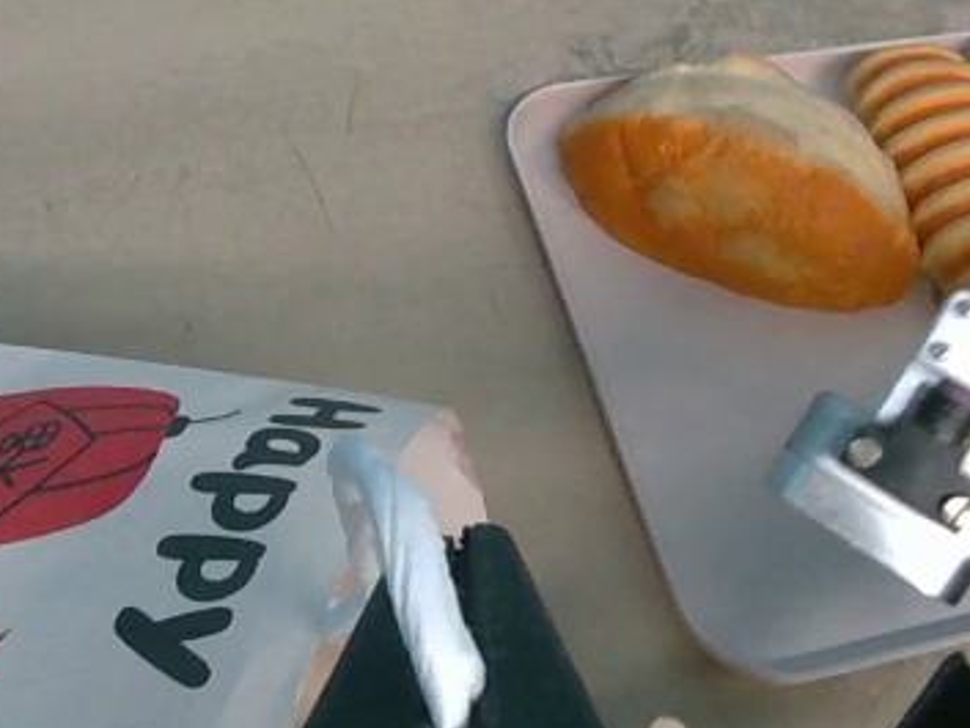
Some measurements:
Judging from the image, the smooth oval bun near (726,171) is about 14.3 cm long.
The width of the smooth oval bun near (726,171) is 8.6 cm.
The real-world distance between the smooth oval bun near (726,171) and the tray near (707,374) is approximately 7.8 cm.
